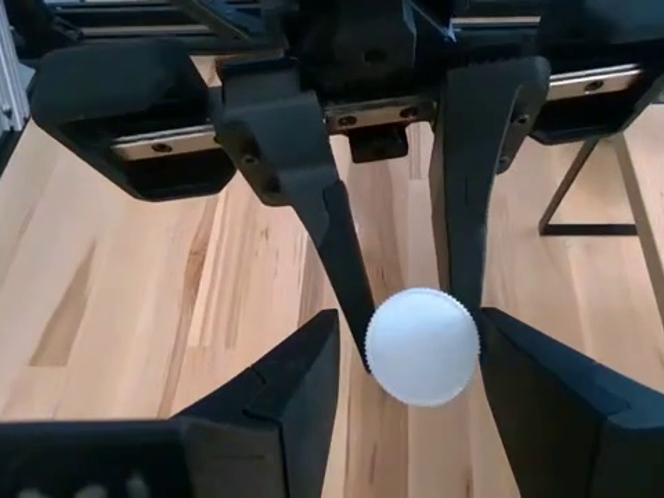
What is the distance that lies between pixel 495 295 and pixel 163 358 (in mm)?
270

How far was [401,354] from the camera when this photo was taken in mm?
99

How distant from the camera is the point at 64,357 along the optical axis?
377 mm

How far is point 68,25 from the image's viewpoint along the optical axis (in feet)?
1.738

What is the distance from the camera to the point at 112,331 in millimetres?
382

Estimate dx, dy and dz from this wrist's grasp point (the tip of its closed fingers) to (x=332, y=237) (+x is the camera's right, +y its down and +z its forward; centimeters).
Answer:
(-2.0, -2.2, 1.8)

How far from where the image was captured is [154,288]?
39.5 centimetres

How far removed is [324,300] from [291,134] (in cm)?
25.9

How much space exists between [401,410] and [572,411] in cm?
27.9

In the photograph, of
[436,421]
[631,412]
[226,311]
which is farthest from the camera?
[226,311]

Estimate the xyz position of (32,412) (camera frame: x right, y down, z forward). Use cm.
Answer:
(-22.7, 12.5, 35.9)

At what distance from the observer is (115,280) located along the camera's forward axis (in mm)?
404

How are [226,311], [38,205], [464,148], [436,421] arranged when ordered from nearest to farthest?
[464,148] < [436,421] < [226,311] < [38,205]

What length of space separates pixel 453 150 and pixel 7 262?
0.445 meters

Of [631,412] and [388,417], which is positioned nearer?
[631,412]

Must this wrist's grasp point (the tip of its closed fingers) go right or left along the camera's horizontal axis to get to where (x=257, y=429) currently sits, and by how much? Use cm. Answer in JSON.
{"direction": "left", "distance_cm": 2.9}

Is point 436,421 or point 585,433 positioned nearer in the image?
point 585,433

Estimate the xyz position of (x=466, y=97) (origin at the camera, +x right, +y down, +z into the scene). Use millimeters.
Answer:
(37, -42, 121)

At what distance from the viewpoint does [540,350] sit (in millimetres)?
78

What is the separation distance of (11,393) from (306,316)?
0.235 meters

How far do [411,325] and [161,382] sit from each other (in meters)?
0.310

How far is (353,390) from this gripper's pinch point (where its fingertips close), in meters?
0.244

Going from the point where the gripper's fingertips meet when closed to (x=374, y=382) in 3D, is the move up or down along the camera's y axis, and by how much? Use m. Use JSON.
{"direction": "down", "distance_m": 0.082}

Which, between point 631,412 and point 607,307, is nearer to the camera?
point 631,412

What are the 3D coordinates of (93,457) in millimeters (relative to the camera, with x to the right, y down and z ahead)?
(-19, 17, 37)

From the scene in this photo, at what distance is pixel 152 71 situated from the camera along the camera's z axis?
0.407ft

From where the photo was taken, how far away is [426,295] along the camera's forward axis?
10.0cm
